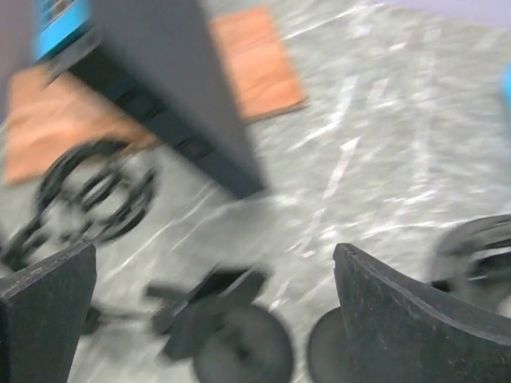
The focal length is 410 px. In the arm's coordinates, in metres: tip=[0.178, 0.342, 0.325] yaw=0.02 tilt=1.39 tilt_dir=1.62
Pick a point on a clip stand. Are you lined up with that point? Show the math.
Clip stand: pixel (238, 376)
Going straight down, the gripper lands at: (273, 364)
Gap right in the image ≈ -0.036 m
Gap up in the image ≈ -0.011 m
Image right, in the arm's axes = (cos(yaw), sin(yaw)) = (cos(0.02), sin(0.02)) = (1.000, 0.020)
Image up, in the arm's axes = (-sin(yaw), cos(yaw)) = (-0.020, 1.000)
Move = gap right * image right + gap up * image up = -0.036 * (1.000, 0.020) + (-0.011) * (-0.020, 1.000) = (-0.036, -0.012) m
New position = tip + move = (0.178, 0.342) + (-0.036, -0.012) = (0.142, 0.330) m
Length of the move = sqrt((-0.036)^2 + (-0.012)^2) = 0.038 m
Lined up (within 0.02 m)? 0.038 >= 0.02, so no
